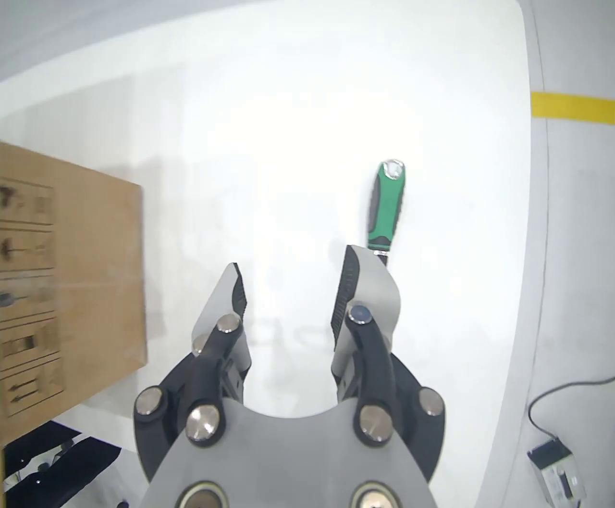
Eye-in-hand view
What's the camera's distance to point (531, 363)?
28.1 inches
the depth at point (492, 87)?
8.2 inches
If you measured straight from point (526, 358) to point (188, 292) with a ruler, what would you get?
40.8 inches
Where along the depth axis is point (526, 358), counting from the camera?
28.2 inches
